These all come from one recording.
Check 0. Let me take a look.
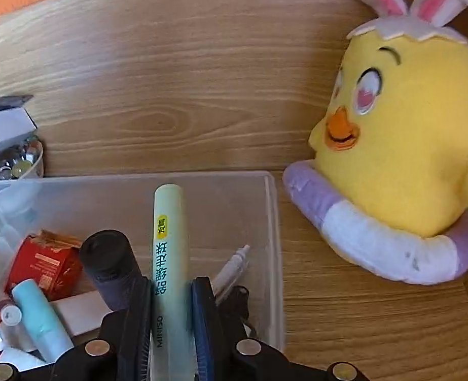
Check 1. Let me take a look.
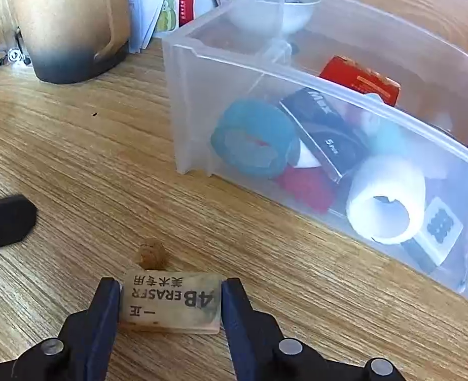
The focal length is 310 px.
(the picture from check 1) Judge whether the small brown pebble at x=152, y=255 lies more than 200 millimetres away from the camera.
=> No
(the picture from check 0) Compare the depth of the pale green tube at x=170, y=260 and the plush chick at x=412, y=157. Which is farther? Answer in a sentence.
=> Between the pale green tube at x=170, y=260 and the plush chick at x=412, y=157, the more distant from the lens is the plush chick.
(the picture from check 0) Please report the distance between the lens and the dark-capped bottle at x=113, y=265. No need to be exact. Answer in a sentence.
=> The dark-capped bottle at x=113, y=265 is at a depth of 131 millimetres.
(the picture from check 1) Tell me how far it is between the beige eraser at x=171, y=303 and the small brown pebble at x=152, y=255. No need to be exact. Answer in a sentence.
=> The distance of the beige eraser at x=171, y=303 from the small brown pebble at x=152, y=255 is about 30 millimetres.
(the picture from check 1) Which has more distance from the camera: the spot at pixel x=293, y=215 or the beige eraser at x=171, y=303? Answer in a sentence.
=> For the beige eraser at x=171, y=303 versus the spot at pixel x=293, y=215, the deeper object is the spot at pixel x=293, y=215.
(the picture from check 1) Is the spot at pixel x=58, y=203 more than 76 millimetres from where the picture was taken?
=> Yes
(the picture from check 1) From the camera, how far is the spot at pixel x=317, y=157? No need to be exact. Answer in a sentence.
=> The range from the camera to the spot at pixel x=317, y=157 is 127 millimetres.
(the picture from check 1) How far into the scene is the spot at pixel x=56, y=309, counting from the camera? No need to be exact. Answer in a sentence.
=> The distance between the camera and the spot at pixel x=56, y=309 comes out to 114 millimetres.
